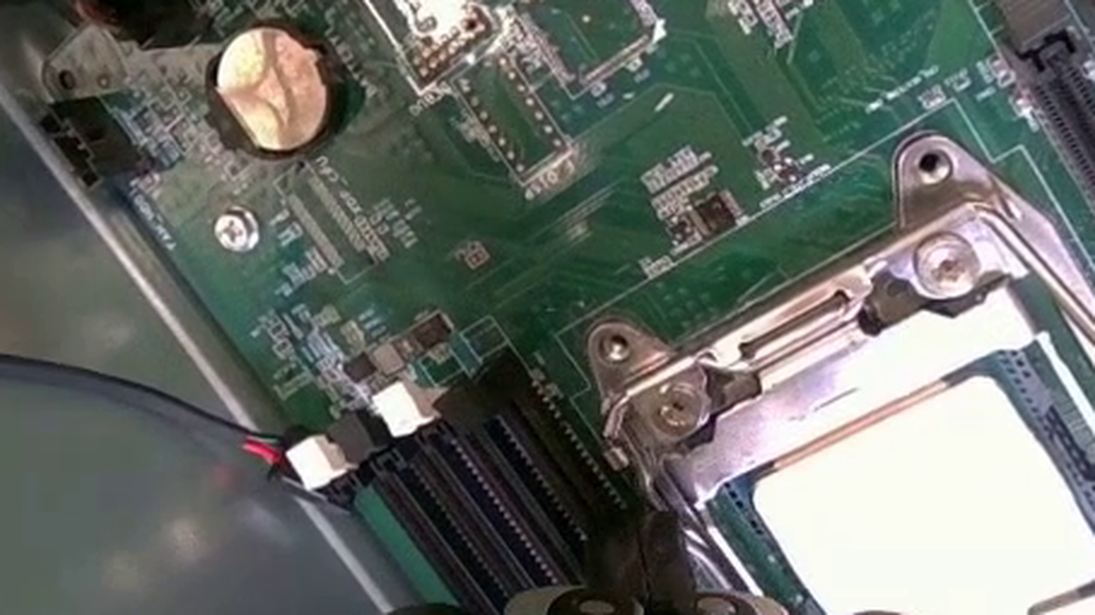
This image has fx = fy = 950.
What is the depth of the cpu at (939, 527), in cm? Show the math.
True size: about 4.3 cm
Endpoints: (816, 599), (1052, 463)
Size in the image = sqrt((1052 - 816)^2 + (599 - 463)^2) = 272 px
Distance = focal length * true size / size in the image = 950 * 4.3 / 272 = 15.0 cm
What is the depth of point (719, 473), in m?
0.153
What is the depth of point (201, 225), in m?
0.172
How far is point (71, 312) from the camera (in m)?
0.156
